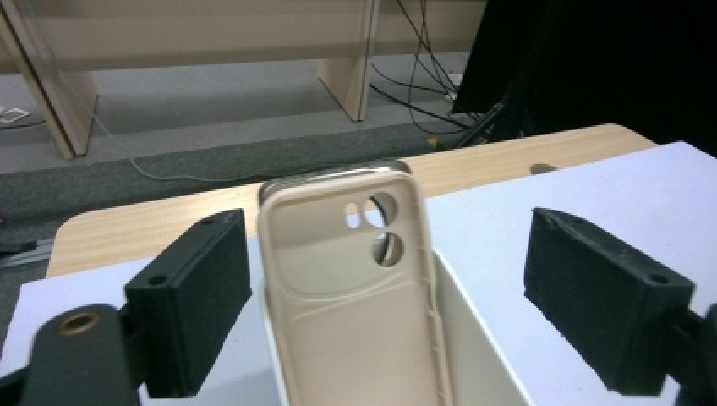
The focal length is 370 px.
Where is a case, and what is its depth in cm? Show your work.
Pixel: (354, 271)
Edges: (266, 306), (433, 281)
Span in pixels = sqrt((433 - 266)^2 + (306 - 281)^2) = 169 px
Physical span ≈ 8.4 cm
Distance from the camera = focal length * physical span / span in pixels = 370 * 8.4 / 169 = 18.4 cm
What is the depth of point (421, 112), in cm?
191.1
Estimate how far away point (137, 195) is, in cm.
130.4
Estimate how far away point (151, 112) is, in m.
1.73
